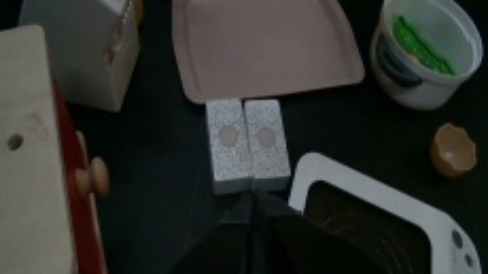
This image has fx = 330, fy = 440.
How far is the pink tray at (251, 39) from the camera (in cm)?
46.1
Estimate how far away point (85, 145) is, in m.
0.355
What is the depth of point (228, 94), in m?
0.410
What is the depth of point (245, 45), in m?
0.451
